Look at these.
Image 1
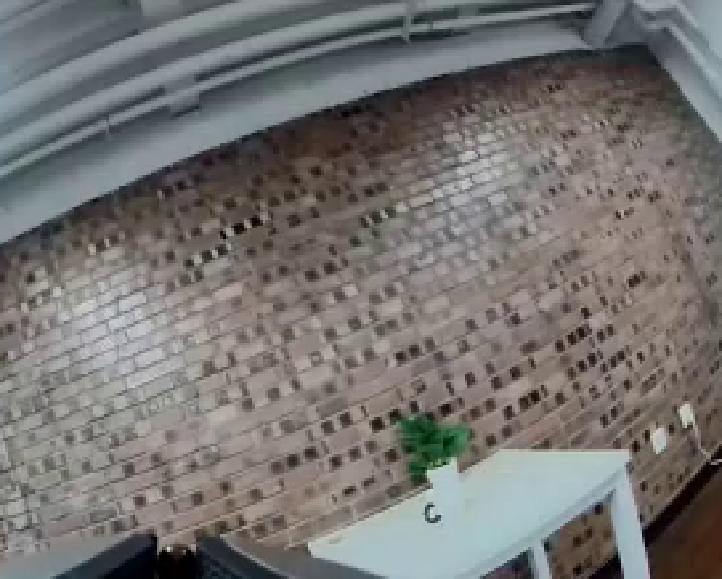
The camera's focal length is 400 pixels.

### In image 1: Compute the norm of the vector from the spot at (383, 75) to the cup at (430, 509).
approximately 1.9 m

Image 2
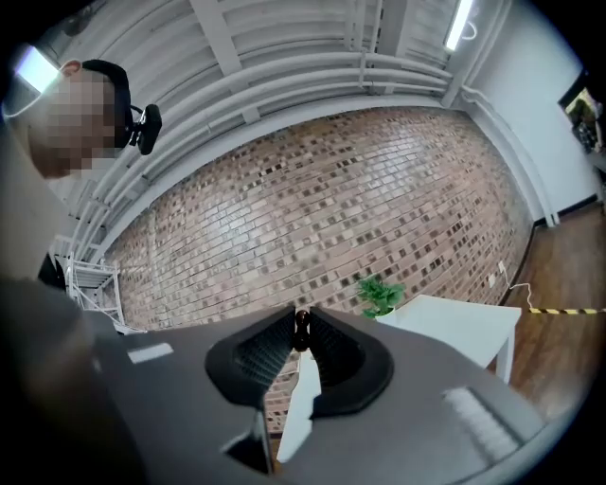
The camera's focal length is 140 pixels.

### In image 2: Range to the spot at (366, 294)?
approximately 0.7 m

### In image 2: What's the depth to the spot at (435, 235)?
approximately 0.8 m

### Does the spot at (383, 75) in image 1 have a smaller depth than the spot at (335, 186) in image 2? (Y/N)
N

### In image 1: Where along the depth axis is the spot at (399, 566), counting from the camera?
approximately 0.9 m

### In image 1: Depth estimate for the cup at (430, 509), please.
approximately 1.0 m

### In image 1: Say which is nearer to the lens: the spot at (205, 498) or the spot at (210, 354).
the spot at (205, 498)

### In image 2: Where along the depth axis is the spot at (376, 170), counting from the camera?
approximately 0.9 m

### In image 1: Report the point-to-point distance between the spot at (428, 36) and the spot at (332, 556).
approximately 2.6 m

